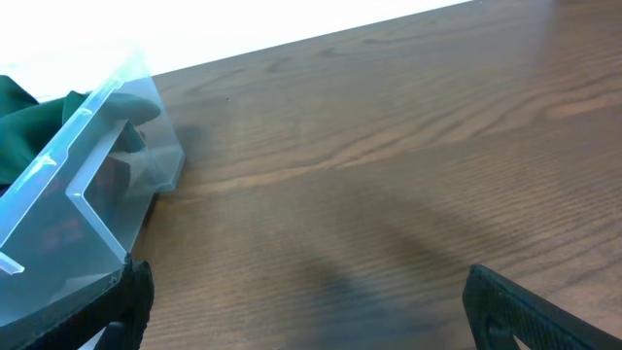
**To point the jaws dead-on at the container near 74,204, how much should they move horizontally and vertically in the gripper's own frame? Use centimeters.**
It's 15.5 cm to the left and 3.3 cm down in the gripper's frame.

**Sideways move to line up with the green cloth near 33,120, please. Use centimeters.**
That's 21.6 cm to the left.

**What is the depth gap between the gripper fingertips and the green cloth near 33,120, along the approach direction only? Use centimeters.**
16.6 cm ahead.

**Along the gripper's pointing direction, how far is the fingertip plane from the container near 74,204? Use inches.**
The container near 74,204: 4.2 in.

